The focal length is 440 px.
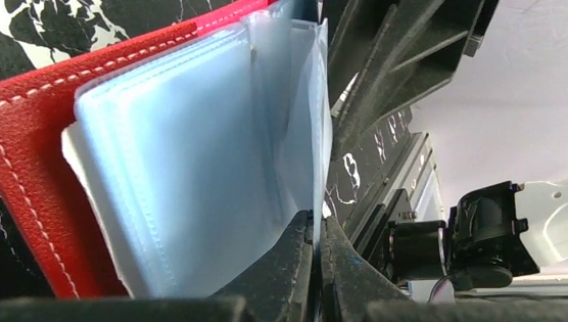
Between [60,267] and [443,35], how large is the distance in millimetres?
156

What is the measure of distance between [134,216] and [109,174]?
0.044ft

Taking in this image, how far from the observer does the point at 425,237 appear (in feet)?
1.42

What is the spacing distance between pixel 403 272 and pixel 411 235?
0.130 feet

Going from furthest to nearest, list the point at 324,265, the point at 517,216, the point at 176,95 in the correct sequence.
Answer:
the point at 517,216, the point at 176,95, the point at 324,265

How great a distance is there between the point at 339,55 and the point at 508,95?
0.56 meters

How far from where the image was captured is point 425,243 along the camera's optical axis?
1.413ft

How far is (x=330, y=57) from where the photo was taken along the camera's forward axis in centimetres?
15.7

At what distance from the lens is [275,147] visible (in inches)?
6.38

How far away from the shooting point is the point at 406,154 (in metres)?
0.60

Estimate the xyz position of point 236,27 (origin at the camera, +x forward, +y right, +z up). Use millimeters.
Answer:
(141, -14, 42)

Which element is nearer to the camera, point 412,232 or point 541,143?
point 412,232

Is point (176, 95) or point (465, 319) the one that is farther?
point (176, 95)

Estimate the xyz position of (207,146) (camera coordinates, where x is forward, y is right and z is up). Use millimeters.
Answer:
(138, -23, 4)

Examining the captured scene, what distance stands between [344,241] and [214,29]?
75mm

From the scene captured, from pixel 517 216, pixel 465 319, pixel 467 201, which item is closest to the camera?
pixel 465 319

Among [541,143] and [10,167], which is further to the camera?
[541,143]

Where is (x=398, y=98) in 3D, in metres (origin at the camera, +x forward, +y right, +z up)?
(0.184, 0.049, 0.026)

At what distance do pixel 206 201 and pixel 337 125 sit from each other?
0.05 m

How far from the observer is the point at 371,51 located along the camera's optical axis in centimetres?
15.2

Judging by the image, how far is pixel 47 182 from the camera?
0.354 feet

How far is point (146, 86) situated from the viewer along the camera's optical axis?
0.12 metres

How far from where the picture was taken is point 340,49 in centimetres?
15.7
